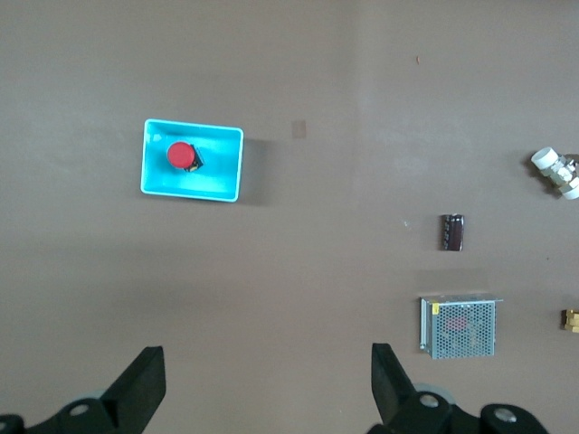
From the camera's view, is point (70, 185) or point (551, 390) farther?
point (551, 390)

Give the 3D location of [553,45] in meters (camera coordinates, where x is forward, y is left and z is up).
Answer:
(0.590, -0.442, 0.297)

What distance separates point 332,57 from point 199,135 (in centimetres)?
25.4

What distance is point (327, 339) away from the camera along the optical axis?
623 mm

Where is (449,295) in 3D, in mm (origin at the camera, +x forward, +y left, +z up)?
(624, -280, -133)

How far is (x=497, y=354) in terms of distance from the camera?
2.095 ft

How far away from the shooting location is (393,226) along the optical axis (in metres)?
0.609

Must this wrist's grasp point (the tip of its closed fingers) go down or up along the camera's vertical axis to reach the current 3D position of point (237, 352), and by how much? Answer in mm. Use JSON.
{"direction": "down", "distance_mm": 170}

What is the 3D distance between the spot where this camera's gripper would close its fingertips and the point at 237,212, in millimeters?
447

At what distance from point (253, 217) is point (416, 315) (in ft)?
1.109

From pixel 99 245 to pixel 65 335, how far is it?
0.567 ft

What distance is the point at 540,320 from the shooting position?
0.636 meters

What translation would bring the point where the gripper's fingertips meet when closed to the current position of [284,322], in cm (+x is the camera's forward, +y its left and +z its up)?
(45.3, 0.3, -11.6)

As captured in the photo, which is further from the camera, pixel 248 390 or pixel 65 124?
pixel 248 390

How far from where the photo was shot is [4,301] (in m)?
0.594

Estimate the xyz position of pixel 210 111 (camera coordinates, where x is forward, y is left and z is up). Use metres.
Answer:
(0.579, 0.136, 0.181)

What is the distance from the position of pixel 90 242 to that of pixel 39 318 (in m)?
0.162

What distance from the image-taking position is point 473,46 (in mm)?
585

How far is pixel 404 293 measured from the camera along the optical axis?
62.1 centimetres

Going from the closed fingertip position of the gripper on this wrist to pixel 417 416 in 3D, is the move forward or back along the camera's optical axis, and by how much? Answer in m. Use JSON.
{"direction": "back", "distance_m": 0.067}

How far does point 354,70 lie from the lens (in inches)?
22.88

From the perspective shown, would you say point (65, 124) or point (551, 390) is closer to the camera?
point (65, 124)

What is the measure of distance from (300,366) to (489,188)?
0.459 meters

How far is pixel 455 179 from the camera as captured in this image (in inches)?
23.84

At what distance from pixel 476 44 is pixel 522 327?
1.664 feet
